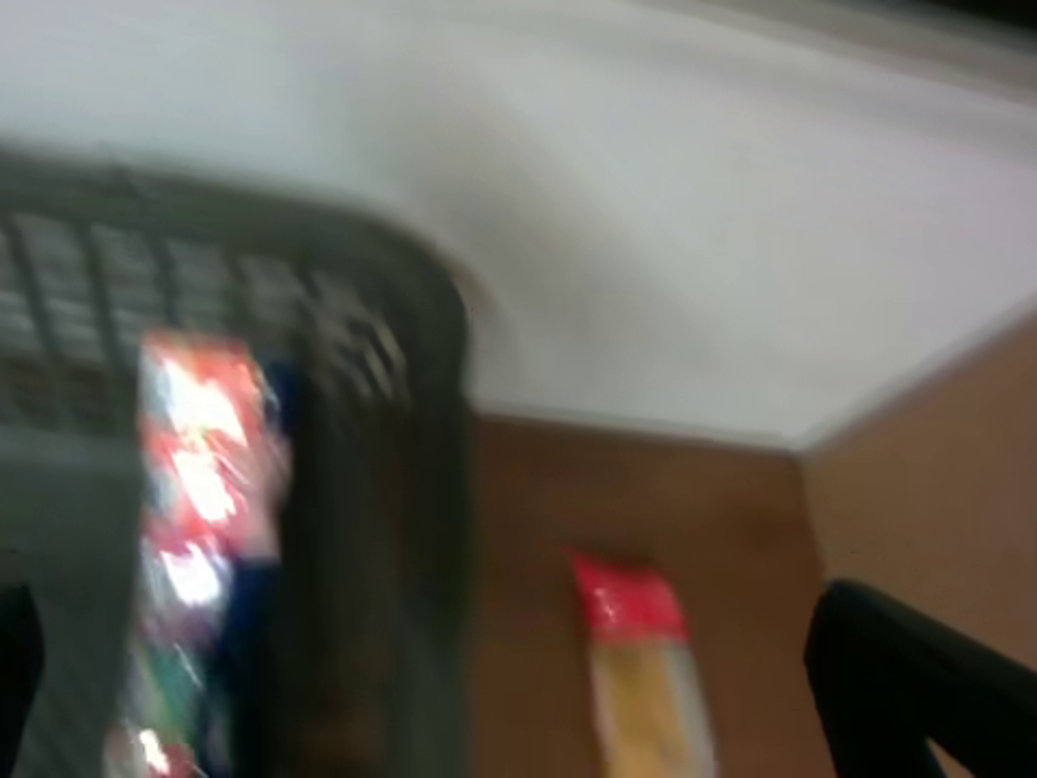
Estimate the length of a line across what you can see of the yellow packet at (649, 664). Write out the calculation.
True size ~ 8.1 cm
Opposite edges: (590, 674), (693, 657)
Apparent size = sqrt((693 - 590)**2 + (674 - 657)**2) = 104 px
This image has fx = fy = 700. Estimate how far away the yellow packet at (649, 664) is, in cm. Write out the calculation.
Distance from the camera = focal length * true size / apparent size = 700 * 8.1 / 104 = 54.5 cm
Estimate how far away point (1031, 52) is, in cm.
35.2
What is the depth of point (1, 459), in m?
0.48
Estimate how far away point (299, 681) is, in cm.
46.6
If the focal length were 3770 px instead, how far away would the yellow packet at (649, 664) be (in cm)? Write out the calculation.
Distance from the camera = focal length * true size / apparent size = 3770 * 8.1 / 104 = 293.6 cm
